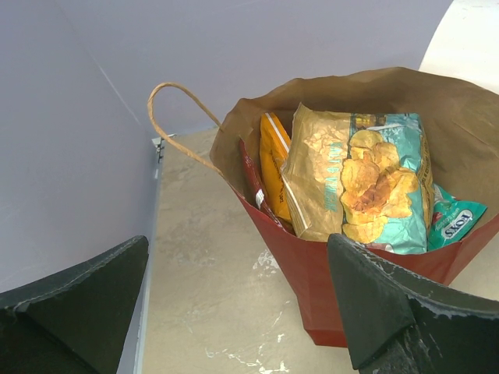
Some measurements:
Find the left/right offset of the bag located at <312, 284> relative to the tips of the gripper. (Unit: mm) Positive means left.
-64

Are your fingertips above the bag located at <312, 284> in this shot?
yes

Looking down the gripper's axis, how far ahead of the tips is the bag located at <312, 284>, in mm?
45

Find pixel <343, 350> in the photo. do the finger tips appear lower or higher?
higher

